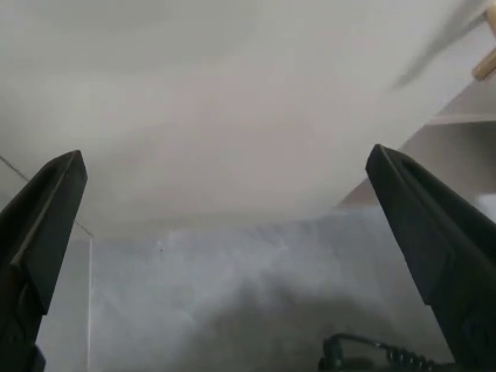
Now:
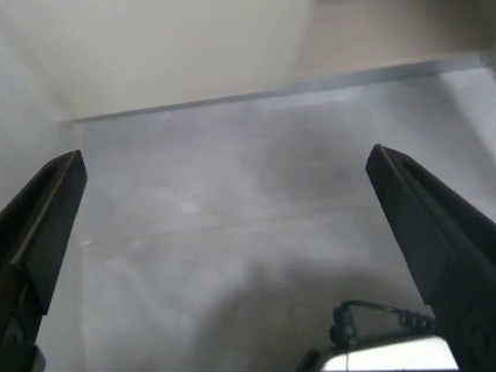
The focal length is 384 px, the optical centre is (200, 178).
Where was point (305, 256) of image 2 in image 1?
[298, 284]
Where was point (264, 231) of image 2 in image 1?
[260, 256]
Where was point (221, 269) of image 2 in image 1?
[216, 291]
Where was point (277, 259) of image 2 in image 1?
[271, 285]
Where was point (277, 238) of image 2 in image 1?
[272, 264]
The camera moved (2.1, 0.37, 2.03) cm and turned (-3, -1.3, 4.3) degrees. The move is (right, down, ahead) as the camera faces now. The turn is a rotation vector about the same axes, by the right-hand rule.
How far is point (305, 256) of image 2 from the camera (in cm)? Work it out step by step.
In image 1: (298, 284)
Lens distortion: small
With the camera's turn undone = (298, 284) rotated by (3, 1.3, -4.3) degrees = (313, 255)
Disparity in x = 313 − 305 = 8 px, too small to triangulate
Depth by eye ≈ 71.4 cm
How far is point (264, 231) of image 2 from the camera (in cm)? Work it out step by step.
In image 1: (260, 256)
Lens distortion: small
With the camera's turn undone = (260, 256) rotated by (3, 1.3, -4.3) degrees = (273, 231)
Disparity in x = 273 − 264 = 9 px, too small to triangulate
Depth by eye ≈ 73.1 cm
